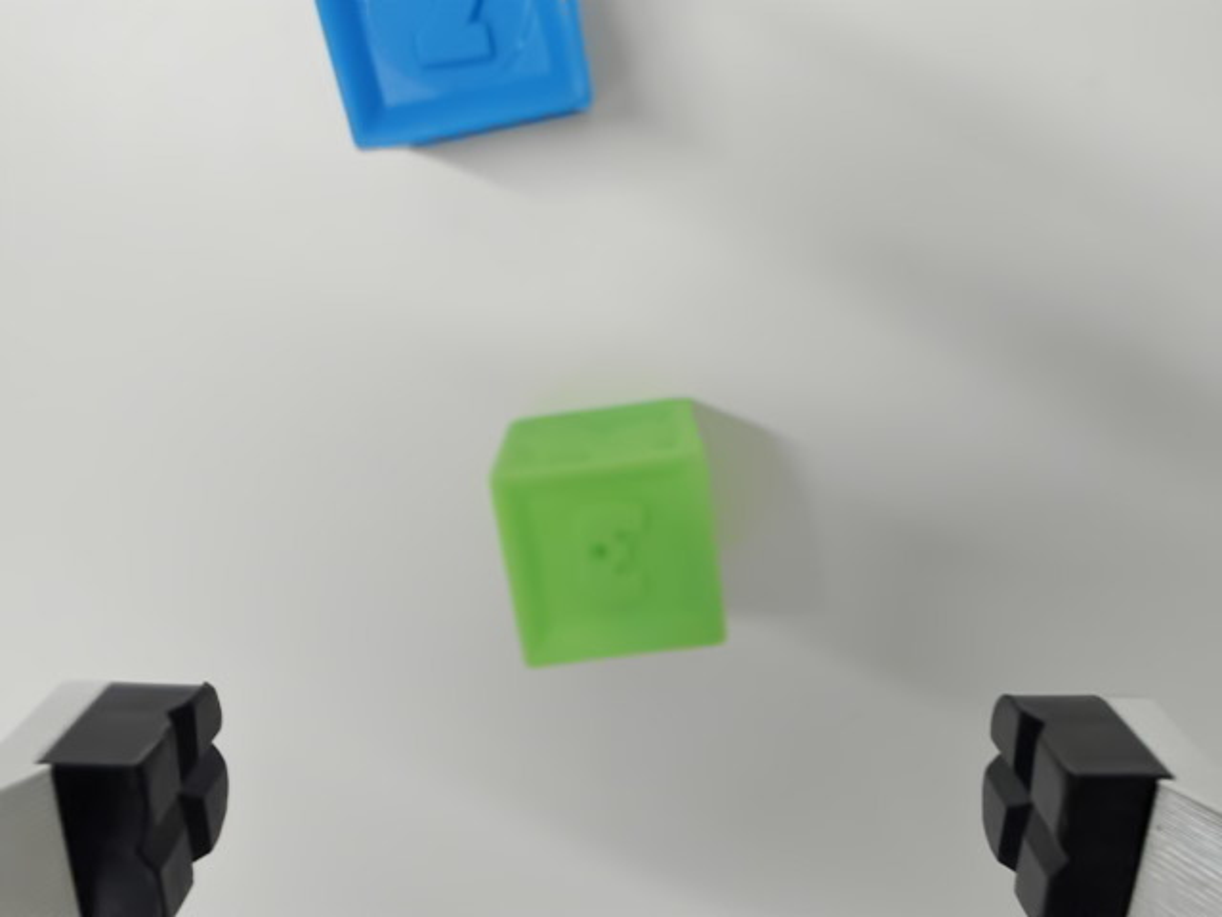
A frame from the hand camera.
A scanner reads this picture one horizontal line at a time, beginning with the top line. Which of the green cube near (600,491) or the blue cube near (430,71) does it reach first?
the blue cube

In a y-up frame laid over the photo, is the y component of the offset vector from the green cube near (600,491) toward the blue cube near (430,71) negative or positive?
positive

